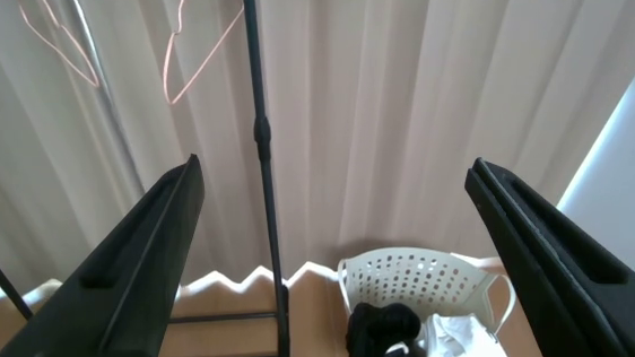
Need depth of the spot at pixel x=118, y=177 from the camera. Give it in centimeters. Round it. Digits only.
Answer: 105
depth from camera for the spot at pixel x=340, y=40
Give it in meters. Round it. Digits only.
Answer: 0.89
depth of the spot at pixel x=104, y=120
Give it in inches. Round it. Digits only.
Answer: 37
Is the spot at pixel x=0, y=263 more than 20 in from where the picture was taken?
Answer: yes
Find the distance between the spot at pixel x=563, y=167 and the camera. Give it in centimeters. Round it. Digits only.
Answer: 124
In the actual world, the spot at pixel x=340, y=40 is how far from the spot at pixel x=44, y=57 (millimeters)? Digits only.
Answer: 696
